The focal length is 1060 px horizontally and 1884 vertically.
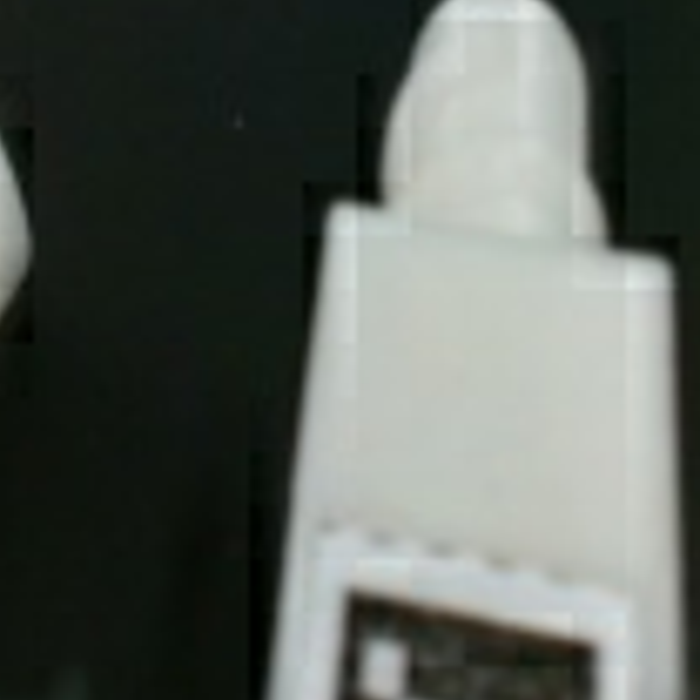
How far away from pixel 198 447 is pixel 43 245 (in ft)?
0.090

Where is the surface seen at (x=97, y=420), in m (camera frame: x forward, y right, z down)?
(0.124, -0.029, 0.005)

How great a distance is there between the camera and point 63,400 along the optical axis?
124 mm

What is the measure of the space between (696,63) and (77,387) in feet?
0.278

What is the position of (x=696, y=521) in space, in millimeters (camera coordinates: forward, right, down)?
(119, 38, 10)

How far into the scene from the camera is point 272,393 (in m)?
0.125

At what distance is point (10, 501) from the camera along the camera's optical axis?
12.0 centimetres

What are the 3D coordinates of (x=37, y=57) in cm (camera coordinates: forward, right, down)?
(14.5, -4.3, -2.3)

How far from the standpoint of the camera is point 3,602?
4.53 inches

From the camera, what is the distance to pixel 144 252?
13.2cm

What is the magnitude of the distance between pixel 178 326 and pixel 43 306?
17 mm

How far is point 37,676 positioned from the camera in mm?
112

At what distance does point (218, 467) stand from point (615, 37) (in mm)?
65

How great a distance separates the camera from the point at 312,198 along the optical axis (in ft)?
0.445

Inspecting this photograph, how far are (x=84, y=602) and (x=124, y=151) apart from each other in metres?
0.038

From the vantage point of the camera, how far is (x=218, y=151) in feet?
0.454

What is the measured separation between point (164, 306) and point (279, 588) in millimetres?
27

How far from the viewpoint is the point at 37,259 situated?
0.433 feet
